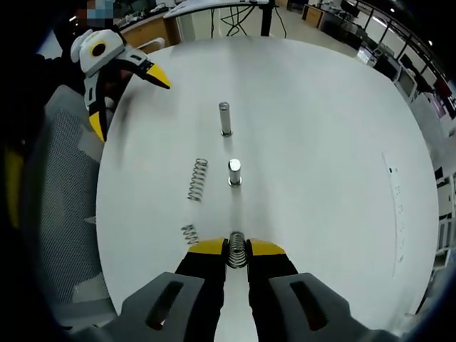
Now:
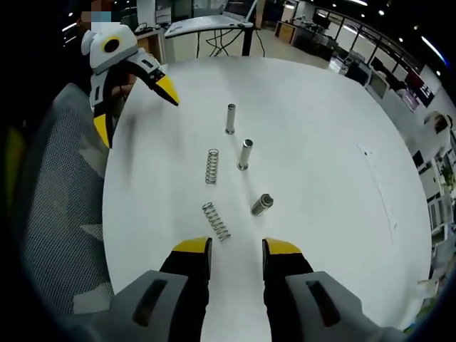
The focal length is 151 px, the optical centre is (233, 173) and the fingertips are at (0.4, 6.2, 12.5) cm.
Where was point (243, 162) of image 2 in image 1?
[234, 178]
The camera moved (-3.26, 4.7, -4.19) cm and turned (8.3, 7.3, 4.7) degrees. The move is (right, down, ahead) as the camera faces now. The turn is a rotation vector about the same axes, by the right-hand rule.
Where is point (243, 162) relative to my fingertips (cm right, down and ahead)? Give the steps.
Same point in image 1: (234, 178)
Lens distortion: small
Without the rotation = (234, 178) rotated by (-8.3, -7.3, -4.7) degrees = (216, 201)
Disparity in y = 201 - 162 = 39 px
Pixels from centre = 201 - 173 = 28 px
Depth = (focal length · move down - pixels from centre · move ahead) / disparity = (151 · 4.7 - 28 · (-4.19)) / 39 = (709.7 - (-117.32)) / 39 = 827.02 / 39 = 21.2 cm
Right of the camera ≈ 1.4 cm
Down from the camera ≈ -1.7 cm
From the fingertips = (right, down, depth) - fingertips = (1.4, -1.7, 21.2) - (0.4, 6.2, 12.5) = (1.0, -7.9, 8.7) cm
Between the fingers? no
